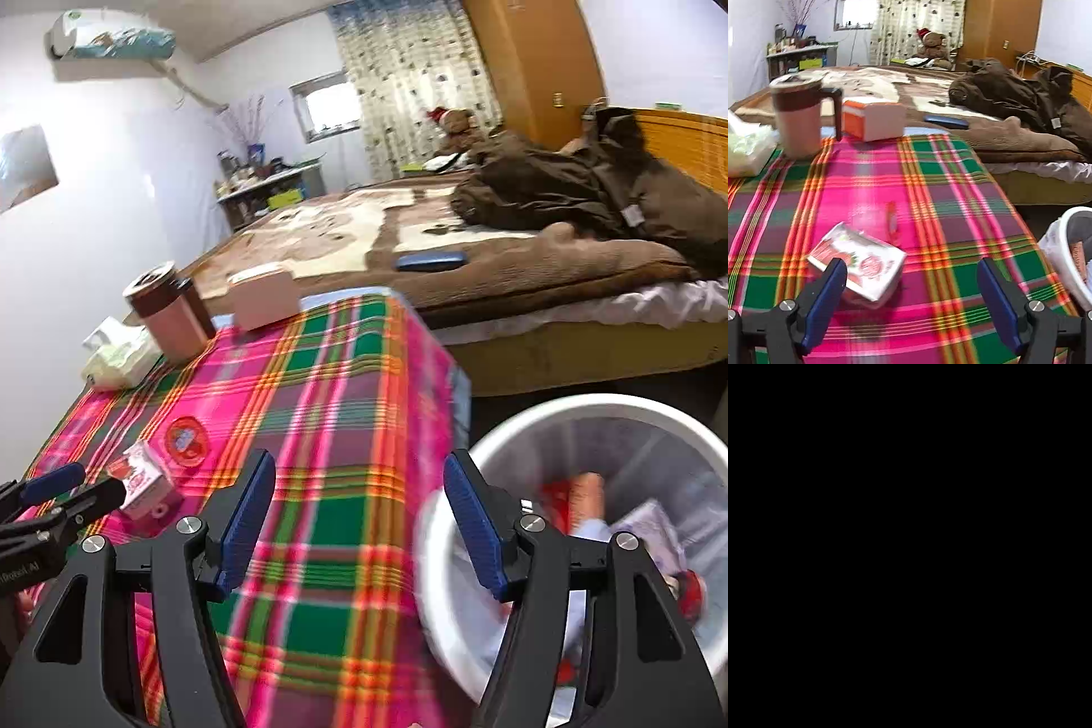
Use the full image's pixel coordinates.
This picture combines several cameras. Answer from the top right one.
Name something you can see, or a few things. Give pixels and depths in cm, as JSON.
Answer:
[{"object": "plaid tablecloth", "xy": [878, 189], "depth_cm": 29.1}]

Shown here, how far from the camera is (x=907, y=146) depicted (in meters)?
0.40

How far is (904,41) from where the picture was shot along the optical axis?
2.20 metres

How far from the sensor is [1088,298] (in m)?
0.16

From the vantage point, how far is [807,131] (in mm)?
317

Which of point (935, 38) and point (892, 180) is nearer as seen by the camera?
point (892, 180)

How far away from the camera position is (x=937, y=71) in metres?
1.78

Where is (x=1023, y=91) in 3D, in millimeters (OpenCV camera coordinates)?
(492, -409, 821)

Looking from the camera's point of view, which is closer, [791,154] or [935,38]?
[791,154]

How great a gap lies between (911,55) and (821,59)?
1025 millimetres

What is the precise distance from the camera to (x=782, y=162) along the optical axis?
32.6 centimetres

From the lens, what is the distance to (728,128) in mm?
274

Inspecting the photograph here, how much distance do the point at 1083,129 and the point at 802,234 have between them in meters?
0.96

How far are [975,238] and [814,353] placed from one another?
7.85 inches

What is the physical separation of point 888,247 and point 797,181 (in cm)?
19.1

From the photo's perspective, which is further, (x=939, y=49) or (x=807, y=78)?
(x=939, y=49)

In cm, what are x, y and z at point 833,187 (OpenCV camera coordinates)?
(-10.3, 0.6, 28.6)

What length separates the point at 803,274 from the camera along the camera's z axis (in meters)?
0.18
